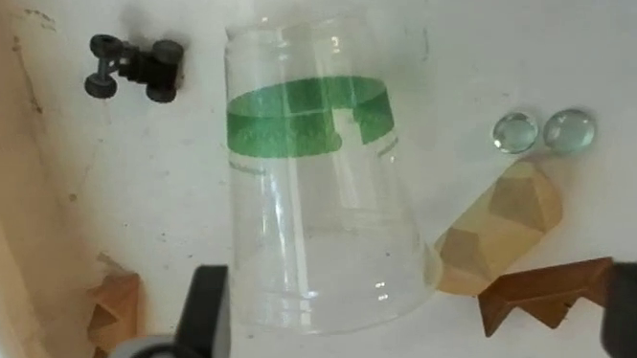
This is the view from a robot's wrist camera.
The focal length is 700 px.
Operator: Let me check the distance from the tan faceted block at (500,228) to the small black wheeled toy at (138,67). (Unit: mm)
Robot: About 169 millimeters
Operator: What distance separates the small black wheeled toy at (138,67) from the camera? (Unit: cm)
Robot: About 29.2 centimeters
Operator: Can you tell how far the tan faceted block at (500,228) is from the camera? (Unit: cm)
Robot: About 30.7 centimeters
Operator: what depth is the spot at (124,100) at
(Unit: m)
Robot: About 0.315 meters
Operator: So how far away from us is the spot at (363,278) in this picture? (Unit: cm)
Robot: About 35.2 centimeters
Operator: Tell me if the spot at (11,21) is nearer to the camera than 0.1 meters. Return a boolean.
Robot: False
